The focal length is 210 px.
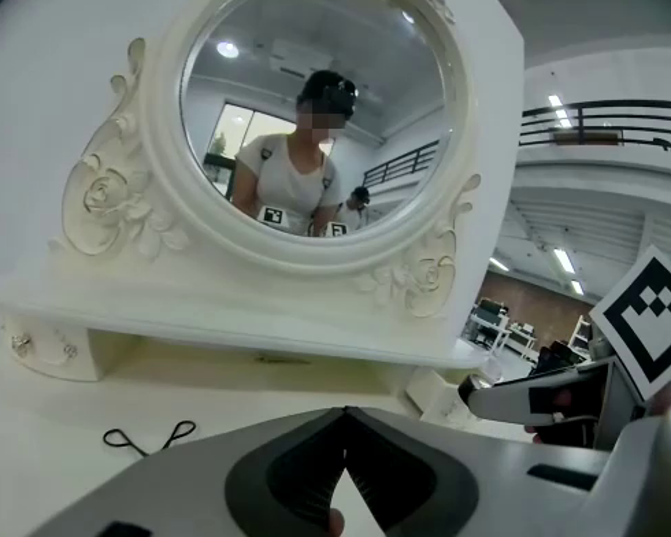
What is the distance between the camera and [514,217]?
2.64 metres

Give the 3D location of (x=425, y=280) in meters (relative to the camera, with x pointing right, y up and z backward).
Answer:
(0.157, -0.017, -0.344)

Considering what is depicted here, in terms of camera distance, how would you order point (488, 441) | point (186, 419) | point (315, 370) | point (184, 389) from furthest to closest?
point (315, 370)
point (184, 389)
point (186, 419)
point (488, 441)

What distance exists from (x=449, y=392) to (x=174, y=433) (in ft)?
0.98

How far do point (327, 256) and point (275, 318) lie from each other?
0.359 ft

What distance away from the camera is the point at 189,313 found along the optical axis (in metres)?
0.18

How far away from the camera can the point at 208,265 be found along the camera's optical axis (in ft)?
0.82

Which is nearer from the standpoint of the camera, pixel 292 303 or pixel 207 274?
pixel 207 274

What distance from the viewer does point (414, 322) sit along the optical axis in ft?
1.22

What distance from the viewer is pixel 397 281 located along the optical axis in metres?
0.35

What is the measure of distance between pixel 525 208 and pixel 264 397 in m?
3.75

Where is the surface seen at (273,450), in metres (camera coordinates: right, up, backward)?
(-0.024, -0.064, -0.056)

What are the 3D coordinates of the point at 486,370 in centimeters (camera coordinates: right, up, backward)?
(30.1, -19.2, -31.8)

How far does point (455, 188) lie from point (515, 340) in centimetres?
514.1

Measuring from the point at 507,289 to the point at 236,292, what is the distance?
5.16 meters

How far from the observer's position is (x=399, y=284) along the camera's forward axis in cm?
34.9

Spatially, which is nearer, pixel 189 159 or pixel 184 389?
pixel 184 389

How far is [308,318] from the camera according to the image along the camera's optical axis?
0.874 feet

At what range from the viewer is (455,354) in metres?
0.28

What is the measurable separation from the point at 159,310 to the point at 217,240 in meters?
0.11

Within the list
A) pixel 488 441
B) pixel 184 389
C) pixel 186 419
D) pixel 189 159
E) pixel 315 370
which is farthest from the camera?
pixel 315 370

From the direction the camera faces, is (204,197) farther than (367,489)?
Yes

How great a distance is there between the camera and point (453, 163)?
32.9cm
